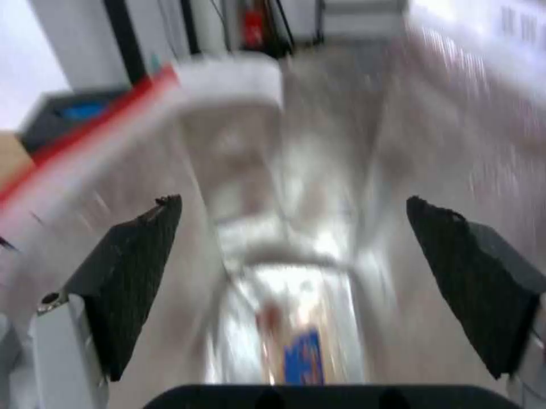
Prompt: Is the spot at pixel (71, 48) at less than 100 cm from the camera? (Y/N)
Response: Y

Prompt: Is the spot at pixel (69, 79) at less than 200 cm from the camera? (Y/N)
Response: Y

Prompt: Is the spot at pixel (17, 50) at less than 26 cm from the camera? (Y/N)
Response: N

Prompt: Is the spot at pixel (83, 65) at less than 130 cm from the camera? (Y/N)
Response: Y

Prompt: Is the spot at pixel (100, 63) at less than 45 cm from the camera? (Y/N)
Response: N

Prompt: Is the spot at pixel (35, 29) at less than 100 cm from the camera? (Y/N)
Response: Y

